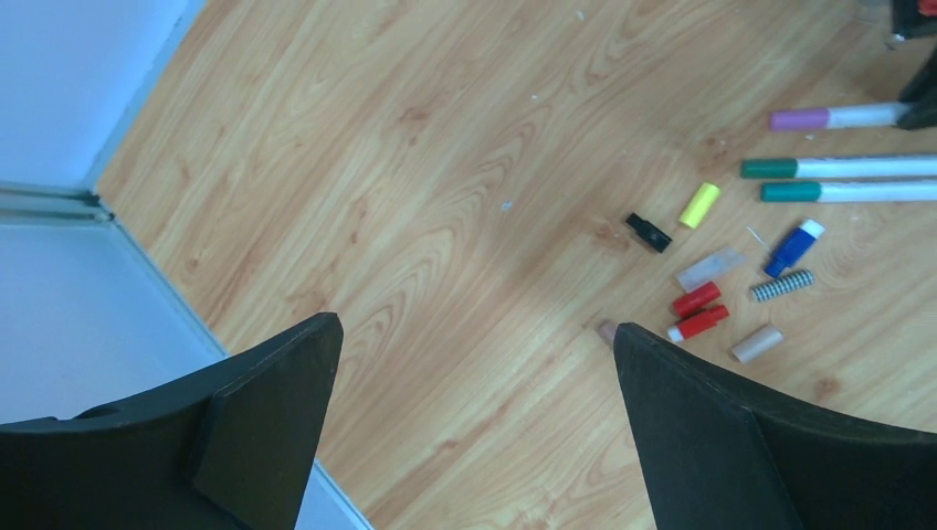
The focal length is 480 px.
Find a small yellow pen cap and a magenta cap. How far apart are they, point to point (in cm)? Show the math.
Small yellow pen cap: at (707, 193), depth ≈ 31.6 cm
Magenta cap: at (804, 118), depth ≈ 30.1 cm
Difference across the image ≈ 7.2 cm
Depth difference = 31.6 − 30.1 = 1.5 cm
Total distance = √(difference across the image² + depth difference²) = √(7.2² + 1.5²) = 7.4 cm
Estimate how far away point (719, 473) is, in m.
0.083
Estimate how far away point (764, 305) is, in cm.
31.6
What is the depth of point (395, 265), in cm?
39.8
